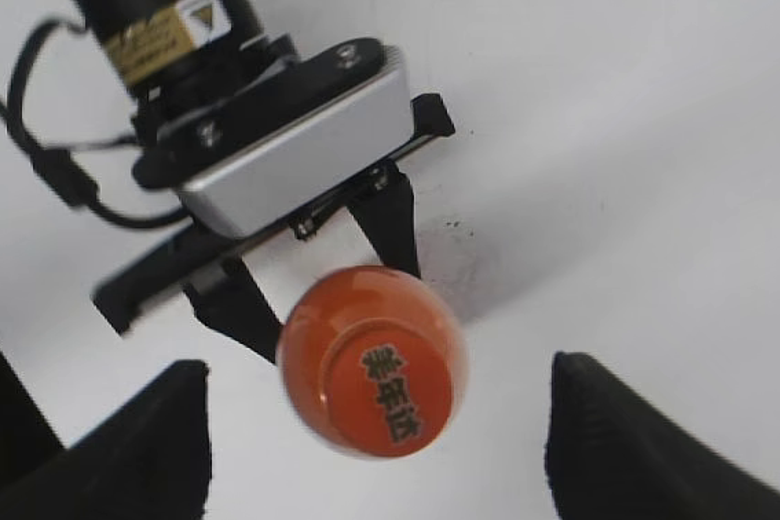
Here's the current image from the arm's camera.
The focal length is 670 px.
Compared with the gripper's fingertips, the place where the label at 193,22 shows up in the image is higher.
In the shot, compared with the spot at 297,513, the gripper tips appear higher.
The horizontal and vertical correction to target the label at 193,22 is 0.065 m left and 0.053 m up.
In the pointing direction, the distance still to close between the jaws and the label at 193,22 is 0.158 m.
